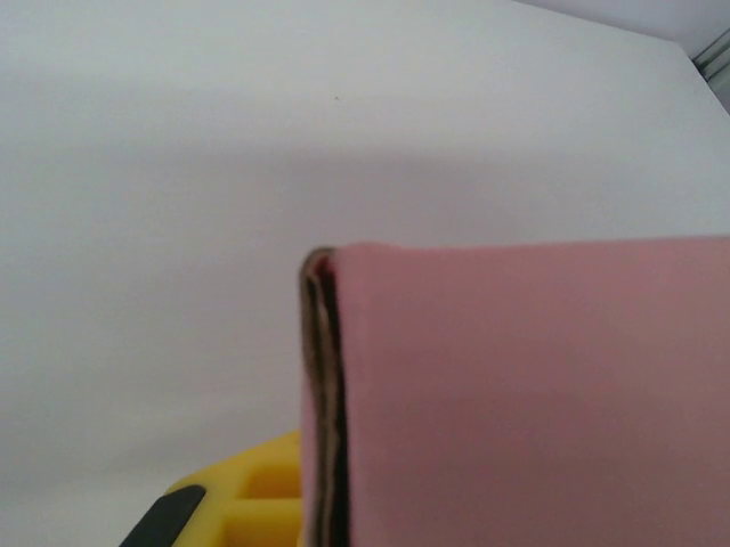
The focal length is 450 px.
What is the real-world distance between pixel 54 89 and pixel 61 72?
0.50 inches

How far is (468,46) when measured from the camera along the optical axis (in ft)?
1.281

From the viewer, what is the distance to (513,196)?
0.323 metres

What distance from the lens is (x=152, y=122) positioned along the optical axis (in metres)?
0.241

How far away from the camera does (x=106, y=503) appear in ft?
0.536

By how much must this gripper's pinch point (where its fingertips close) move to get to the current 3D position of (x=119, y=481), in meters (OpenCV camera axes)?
(-0.094, 0.044, 0.075)

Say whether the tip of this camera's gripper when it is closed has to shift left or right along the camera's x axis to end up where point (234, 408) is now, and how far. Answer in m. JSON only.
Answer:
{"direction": "left", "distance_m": 0.057}

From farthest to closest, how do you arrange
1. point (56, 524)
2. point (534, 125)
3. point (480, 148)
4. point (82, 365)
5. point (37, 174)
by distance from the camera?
point (534, 125) → point (480, 148) → point (37, 174) → point (82, 365) → point (56, 524)

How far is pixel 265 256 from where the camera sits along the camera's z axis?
9.07 inches

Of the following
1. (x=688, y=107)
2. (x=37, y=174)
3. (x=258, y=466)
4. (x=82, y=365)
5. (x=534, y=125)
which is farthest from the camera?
(x=688, y=107)

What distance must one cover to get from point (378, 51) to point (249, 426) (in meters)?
0.285

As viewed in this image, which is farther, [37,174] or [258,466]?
[37,174]

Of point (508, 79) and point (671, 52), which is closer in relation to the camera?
point (508, 79)

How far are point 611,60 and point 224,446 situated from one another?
1.761 feet

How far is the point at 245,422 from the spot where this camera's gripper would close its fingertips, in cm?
11.6

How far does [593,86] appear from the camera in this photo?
441 millimetres

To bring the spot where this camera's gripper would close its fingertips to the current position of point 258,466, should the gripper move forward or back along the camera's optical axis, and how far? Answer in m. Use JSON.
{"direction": "back", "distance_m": 0.023}

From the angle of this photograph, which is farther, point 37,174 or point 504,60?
point 504,60

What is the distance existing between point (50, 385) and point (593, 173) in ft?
1.299

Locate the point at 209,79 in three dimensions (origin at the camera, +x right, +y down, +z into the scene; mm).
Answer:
(-92, -118, 269)

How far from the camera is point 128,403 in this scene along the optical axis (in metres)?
0.180

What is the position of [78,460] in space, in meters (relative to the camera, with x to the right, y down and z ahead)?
(-0.106, 0.070, 0.166)

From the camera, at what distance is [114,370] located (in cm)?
18.3

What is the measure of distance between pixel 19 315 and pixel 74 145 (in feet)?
0.295

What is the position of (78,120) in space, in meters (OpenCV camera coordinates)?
(-0.144, -0.078, 0.226)

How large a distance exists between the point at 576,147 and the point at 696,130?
21.1cm

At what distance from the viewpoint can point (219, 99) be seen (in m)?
0.265
